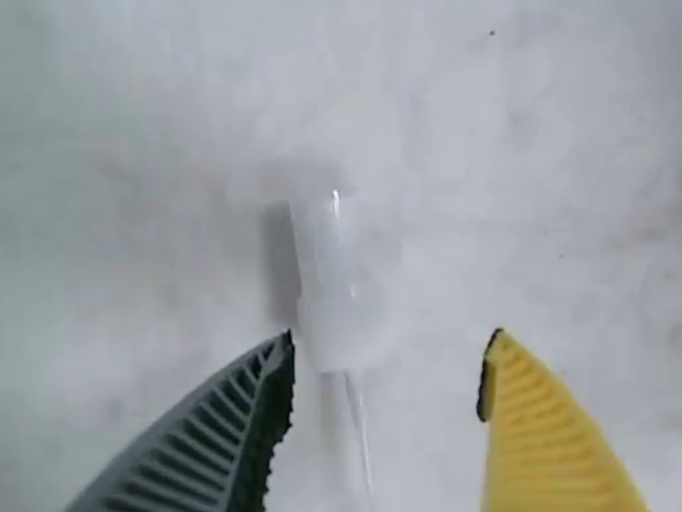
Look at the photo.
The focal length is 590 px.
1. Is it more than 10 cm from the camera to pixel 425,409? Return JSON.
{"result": true}
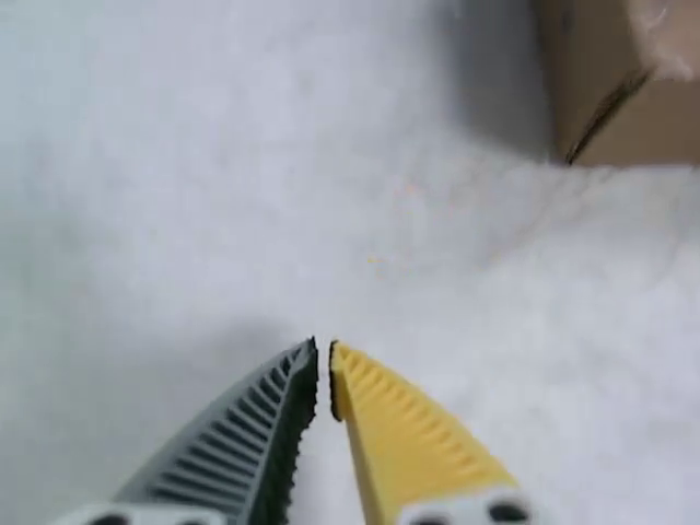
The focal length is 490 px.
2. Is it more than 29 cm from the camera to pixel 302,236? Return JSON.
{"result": false}
